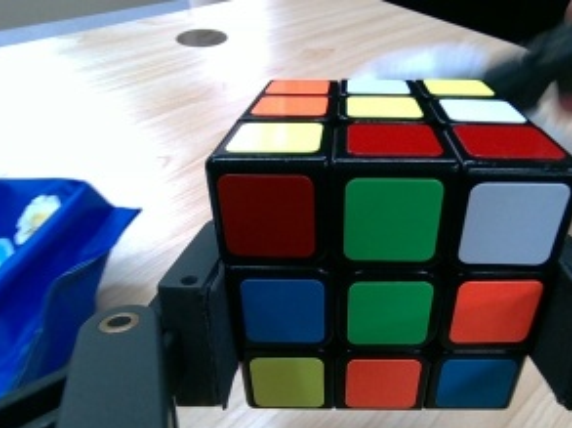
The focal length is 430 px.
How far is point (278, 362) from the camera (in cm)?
8.5
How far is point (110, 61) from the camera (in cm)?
36.6
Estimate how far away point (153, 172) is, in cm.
25.4
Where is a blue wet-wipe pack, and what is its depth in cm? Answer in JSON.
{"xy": [38, 237], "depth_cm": 14.6}
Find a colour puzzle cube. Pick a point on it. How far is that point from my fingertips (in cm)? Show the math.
Where the fingertips would meet: at (367, 262), depth ≈ 11.4 cm
Colour puzzle cube: at (393, 188), depth ≈ 6.8 cm
Ahead = object depth - fingertip depth = 6.8 - 11.4 = -4.6 cm
Right of the fingertips ≈ 0.0 cm
Down from the fingertips ≈ -1.5 cm
Total distance = √(ahead² + right² + down²) = √((-4.6)² + 0.0² + (-1.5)²) = 4.8 cm
